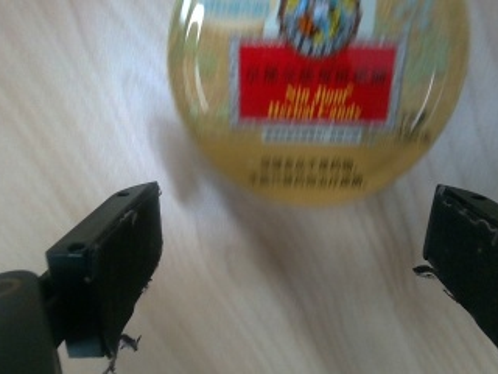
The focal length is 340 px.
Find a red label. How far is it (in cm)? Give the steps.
Position in the image: (298, 89)
Edges: (238, 82), (390, 86)
Size in pixels = sqrt((390 - 238)^2 + (86 - 82)^2) = 152 px
Physical size: about 4.4 cm
Distance = focal length * physical size / size in pixels = 340 * 4.4 / 152 = 9.8 cm
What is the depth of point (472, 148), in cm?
10.8
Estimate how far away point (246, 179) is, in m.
0.108
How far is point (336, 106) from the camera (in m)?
0.099
